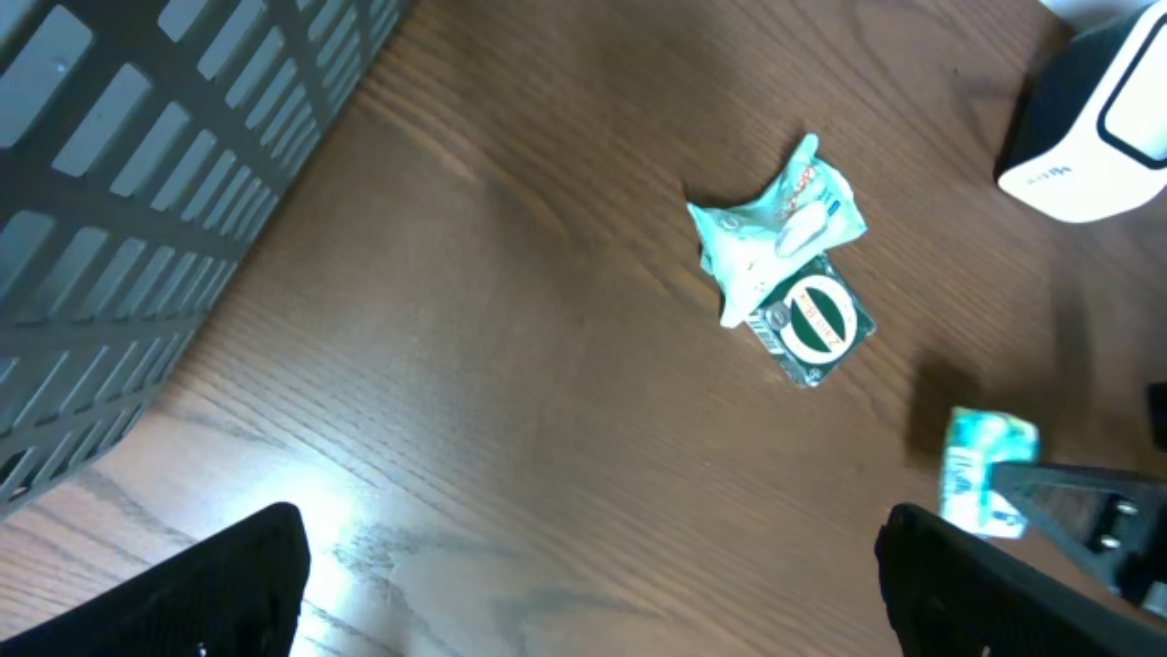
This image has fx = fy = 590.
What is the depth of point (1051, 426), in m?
0.45
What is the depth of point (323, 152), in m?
0.33
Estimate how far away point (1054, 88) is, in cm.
42.3
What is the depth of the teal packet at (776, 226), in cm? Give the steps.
True span ≈ 10.7 cm
Edge pixels: (705, 269), (848, 184)
Span in pixels = √((848 − 705)² + (269 − 184)²) = 166 px
Distance = focal length × true span ÷ span in pixels = 590 × 10.7 ÷ 166 = 38.0 cm
